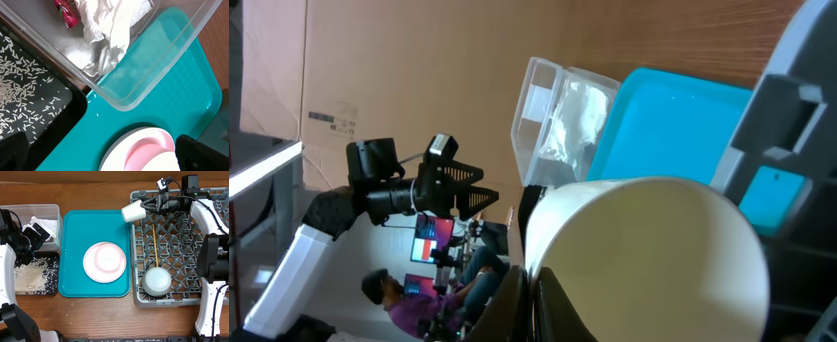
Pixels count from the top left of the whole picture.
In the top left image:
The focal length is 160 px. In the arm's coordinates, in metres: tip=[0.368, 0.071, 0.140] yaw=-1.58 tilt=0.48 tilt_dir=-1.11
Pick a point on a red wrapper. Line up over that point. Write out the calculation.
Red wrapper: pixel (66, 11)
Going straight down, the gripper lands at: (59, 86)
Error right in the image ≈ 0.007 m
Error up in the image ≈ 0.093 m
Image right, in the arm's axes = (cos(yaw), sin(yaw)) = (cos(-1.58), sin(-1.58)) = (-0.009, -1.000)
Image up, in the arm's axes = (-sin(yaw), cos(yaw)) = (1.000, -0.009)
Move = error right × image right + error up × image up = 0.007 × (-0.009, -1.000) + 0.093 × (1.000, -0.009) = (0.093, -0.008) m
Goal = tip + move = (0.368, 0.071) + (0.093, -0.008) = (0.461, 0.063) m
Length of the move = √(0.093² + (-0.008)²) = 0.093 m
Lined up to begin with (within 0.02 m)? 0.093 ≥ 0.02, so no
